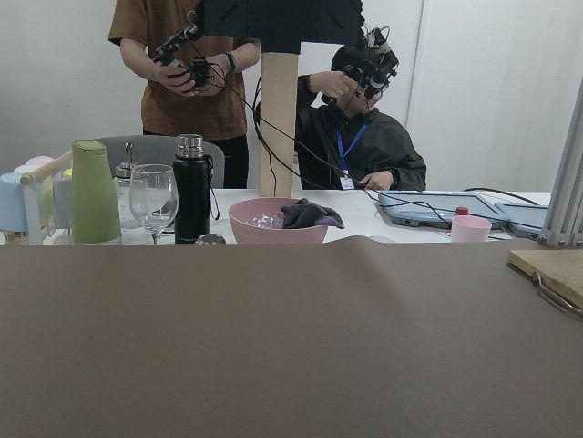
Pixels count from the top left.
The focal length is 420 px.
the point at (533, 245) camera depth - 68 cm
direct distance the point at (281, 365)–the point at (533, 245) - 51 cm
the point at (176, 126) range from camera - 151 cm
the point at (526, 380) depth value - 38 cm
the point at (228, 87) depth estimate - 149 cm
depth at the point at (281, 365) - 38 cm
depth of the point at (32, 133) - 225 cm
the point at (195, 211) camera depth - 82 cm
